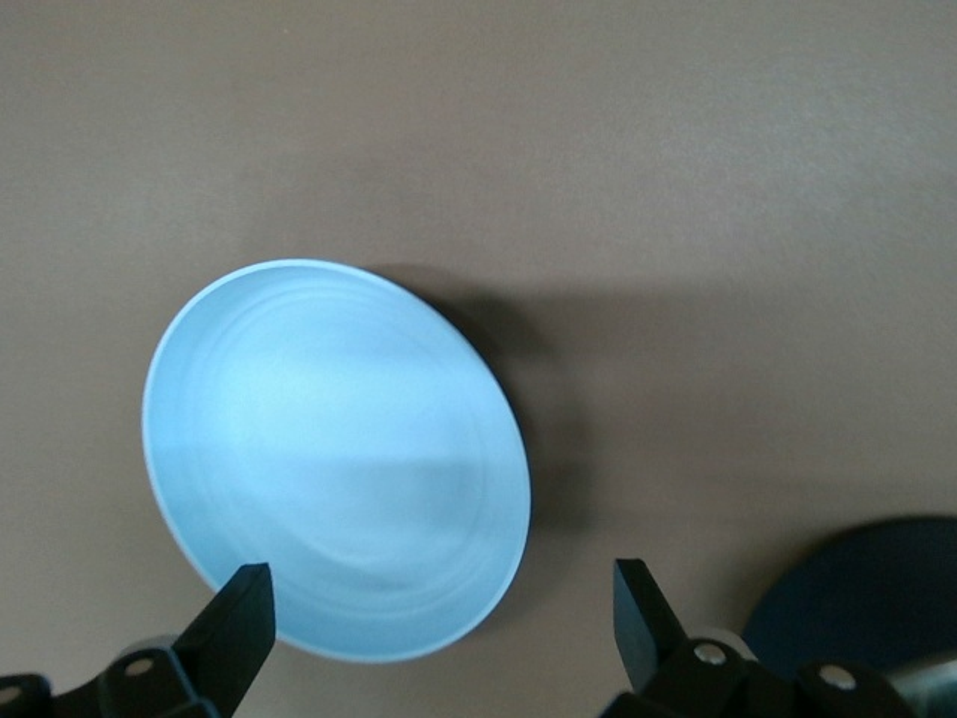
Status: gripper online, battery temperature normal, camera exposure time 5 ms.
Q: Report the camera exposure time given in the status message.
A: The camera exposure time is 5 ms.
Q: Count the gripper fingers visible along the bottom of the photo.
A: Two.
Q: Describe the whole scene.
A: A light blue round plate or shallow dish rests on a plain brownish-grey surface, casting a shadow to its right. Two black gripper fingers reach in from the bottom edge. A dark, rounded object is partly visible in the lower right corner.
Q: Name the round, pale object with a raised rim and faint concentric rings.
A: A light blue plate.
Q: Does the light blue plate at [337, 456] appear on the left or right relative to the tool tip?
A: left
